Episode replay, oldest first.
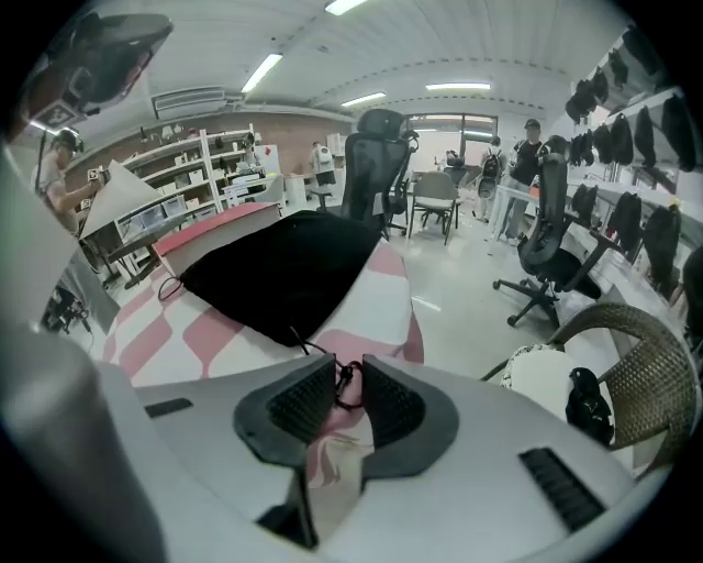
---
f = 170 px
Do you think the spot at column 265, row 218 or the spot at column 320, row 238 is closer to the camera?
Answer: The spot at column 320, row 238.
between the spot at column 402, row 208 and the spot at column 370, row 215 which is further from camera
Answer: The spot at column 402, row 208, it's more distant.
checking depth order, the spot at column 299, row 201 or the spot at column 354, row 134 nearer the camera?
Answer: I'd say the spot at column 354, row 134.
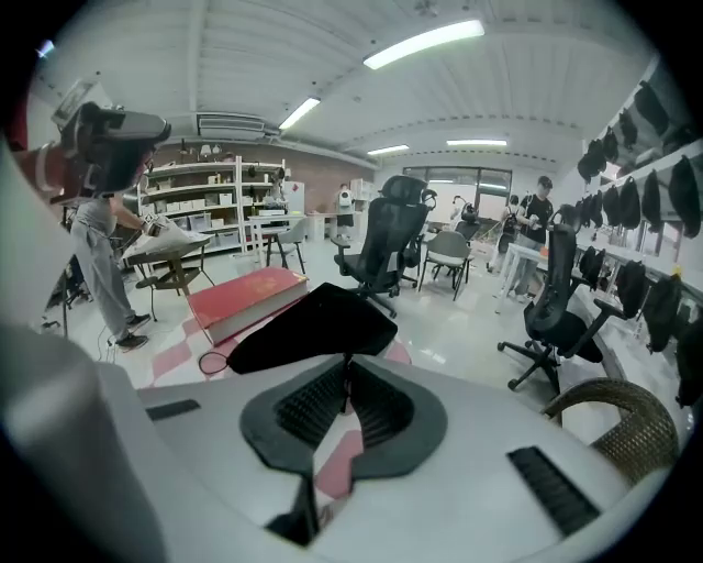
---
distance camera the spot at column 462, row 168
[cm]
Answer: 375.5cm.
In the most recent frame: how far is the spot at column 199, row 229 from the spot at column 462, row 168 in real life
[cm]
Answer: approx 667.9cm
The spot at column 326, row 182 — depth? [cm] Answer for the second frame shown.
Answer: Looks like 463.9cm.
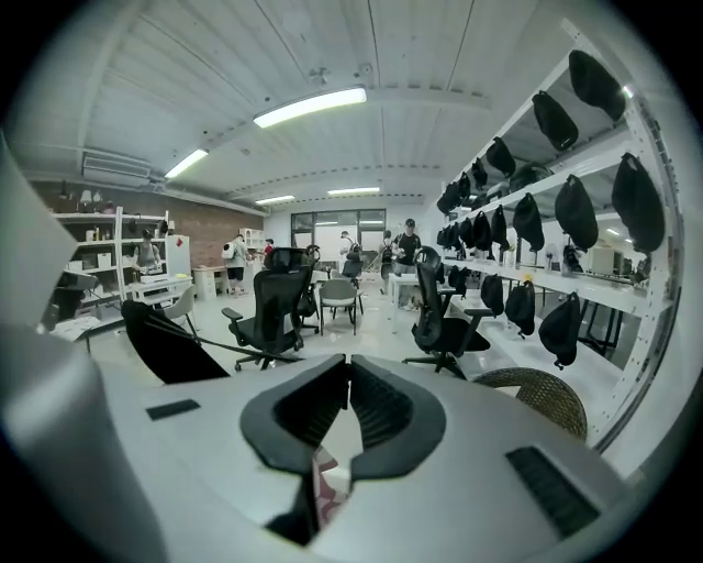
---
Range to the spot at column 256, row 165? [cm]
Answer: Roughly 277.2cm.
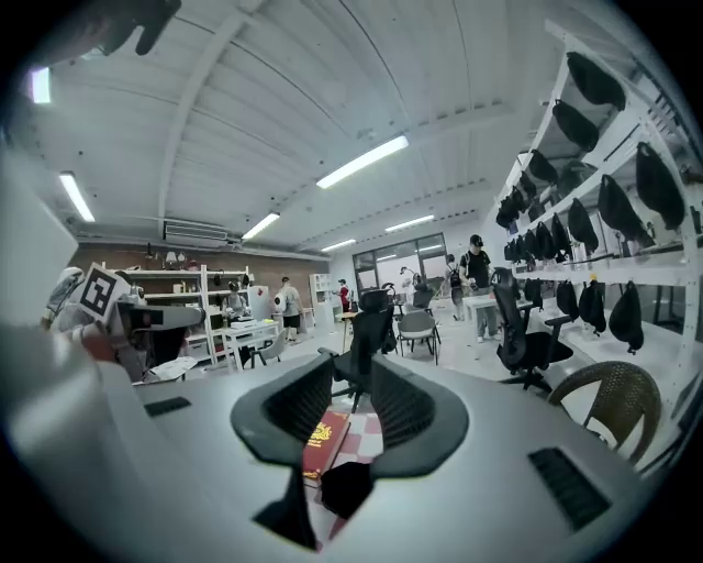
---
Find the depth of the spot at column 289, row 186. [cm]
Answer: The depth is 240.2cm.
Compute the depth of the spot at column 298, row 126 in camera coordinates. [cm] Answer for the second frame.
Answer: The camera is 307.6cm from the spot at column 298, row 126.
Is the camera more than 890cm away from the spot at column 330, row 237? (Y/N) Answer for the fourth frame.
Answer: N.
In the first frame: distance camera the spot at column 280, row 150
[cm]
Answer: It's about 354.8cm away.
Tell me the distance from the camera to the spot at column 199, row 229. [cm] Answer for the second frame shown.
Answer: About 245.4cm.
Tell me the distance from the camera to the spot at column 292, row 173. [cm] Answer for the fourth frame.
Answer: About 212.3cm from the camera.
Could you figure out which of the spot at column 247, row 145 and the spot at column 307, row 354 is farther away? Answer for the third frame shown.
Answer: I think the spot at column 247, row 145.
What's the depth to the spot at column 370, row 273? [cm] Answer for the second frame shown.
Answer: I'd estimate 123.4cm.
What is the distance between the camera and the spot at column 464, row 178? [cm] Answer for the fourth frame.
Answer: Roughly 257.1cm.
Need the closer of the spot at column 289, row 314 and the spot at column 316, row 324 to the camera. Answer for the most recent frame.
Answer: Pretty sure it's the spot at column 289, row 314.
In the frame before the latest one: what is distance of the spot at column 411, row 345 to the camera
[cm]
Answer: The camera is 183.8cm from the spot at column 411, row 345.
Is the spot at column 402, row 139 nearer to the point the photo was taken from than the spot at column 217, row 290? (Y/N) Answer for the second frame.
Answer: N.
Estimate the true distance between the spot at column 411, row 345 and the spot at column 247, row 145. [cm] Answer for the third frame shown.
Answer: The distance is about 388.8cm.
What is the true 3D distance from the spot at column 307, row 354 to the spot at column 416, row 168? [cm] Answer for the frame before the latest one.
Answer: About 387.7cm.
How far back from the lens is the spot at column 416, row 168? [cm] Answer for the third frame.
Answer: 299.9cm from the camera.
